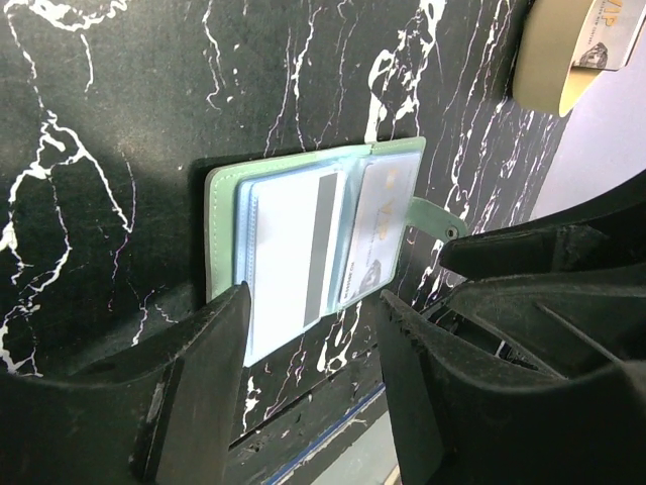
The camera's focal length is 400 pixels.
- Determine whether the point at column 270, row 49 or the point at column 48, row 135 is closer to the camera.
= point at column 48, row 135
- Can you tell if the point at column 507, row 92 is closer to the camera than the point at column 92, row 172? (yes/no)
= No
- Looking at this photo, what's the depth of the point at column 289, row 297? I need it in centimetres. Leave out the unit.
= 19.4
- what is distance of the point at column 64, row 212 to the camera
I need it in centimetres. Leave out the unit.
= 11.0
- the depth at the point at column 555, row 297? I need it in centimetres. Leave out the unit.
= 17.5
